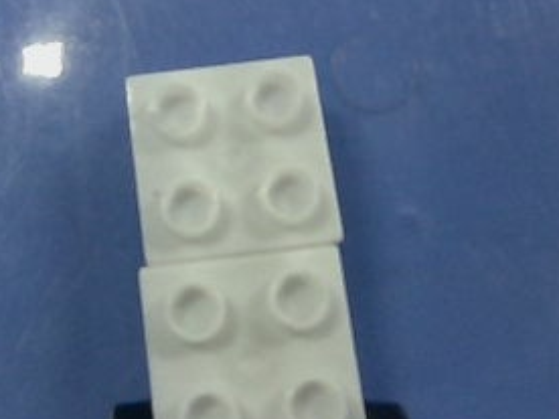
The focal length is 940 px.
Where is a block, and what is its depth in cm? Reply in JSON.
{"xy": [254, 375], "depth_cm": 14.2}
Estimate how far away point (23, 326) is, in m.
0.16
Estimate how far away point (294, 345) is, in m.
0.14
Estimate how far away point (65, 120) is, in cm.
17.3
